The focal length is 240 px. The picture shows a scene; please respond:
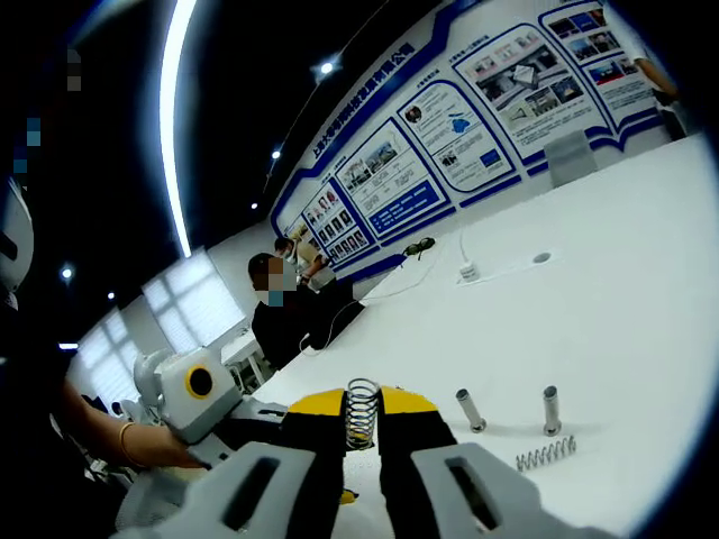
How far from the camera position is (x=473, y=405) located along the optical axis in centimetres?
17.0

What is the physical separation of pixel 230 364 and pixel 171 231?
10.093 ft

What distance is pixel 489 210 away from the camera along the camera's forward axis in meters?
1.95

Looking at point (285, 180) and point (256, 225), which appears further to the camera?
point (256, 225)

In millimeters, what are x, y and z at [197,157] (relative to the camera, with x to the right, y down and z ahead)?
(-2143, -1547, 2184)

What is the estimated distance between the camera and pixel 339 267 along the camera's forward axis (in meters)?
4.04

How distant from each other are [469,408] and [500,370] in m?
0.09

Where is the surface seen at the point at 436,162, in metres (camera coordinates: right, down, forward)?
(0.702, -1.115, 2.008)

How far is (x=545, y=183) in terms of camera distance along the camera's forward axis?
4.701 feet

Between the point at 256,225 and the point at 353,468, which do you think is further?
the point at 256,225

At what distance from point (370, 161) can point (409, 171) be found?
0.51 metres

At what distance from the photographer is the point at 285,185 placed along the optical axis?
3.76 m

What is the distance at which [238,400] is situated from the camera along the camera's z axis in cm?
17.2

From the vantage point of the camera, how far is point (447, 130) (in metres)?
1.75

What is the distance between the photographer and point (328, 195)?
3225mm

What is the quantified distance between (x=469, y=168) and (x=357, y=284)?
2.63 meters

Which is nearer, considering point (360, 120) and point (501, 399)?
point (501, 399)
